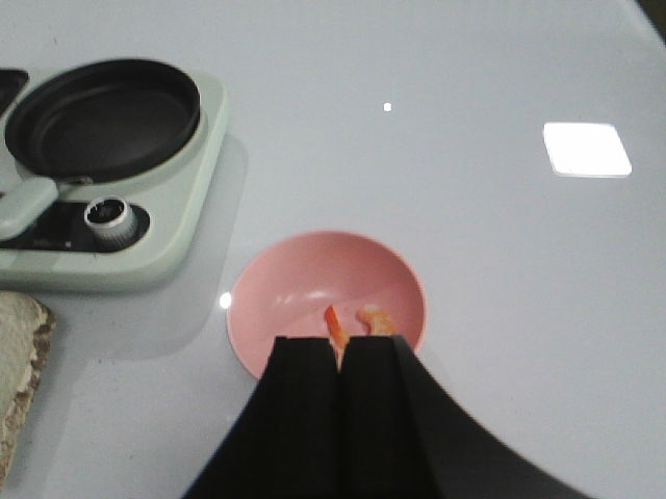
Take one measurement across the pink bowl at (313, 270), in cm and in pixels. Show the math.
Actual size: about 13.3 cm
Opposite edges: (227, 315), (418, 281)
Size in the image = sqrt((418 - 227)^2 + (315 - 281)^2) = 194 px
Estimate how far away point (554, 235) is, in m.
0.46
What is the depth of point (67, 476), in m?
0.34
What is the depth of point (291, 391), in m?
0.10
